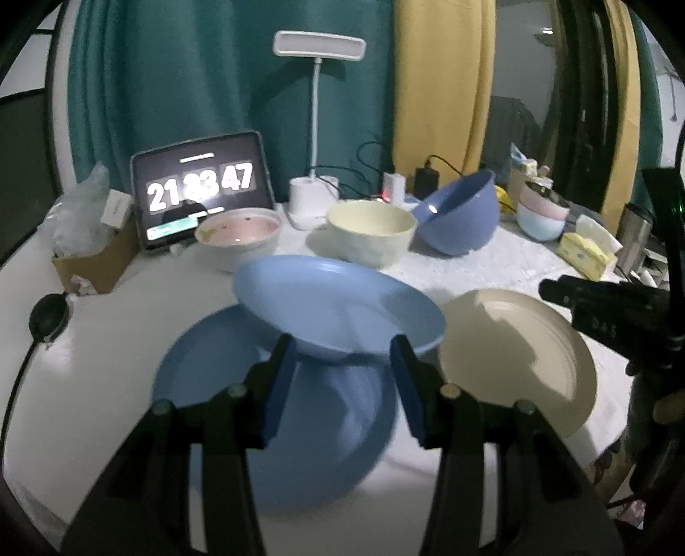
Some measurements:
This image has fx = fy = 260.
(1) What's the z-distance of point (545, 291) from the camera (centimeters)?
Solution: about 16.8 cm
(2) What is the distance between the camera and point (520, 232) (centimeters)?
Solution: about 47.1 cm
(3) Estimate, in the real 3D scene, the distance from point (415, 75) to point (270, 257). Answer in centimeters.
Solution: about 44.7 cm
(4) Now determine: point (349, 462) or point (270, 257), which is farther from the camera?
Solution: point (270, 257)
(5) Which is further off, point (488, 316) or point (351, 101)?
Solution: point (351, 101)
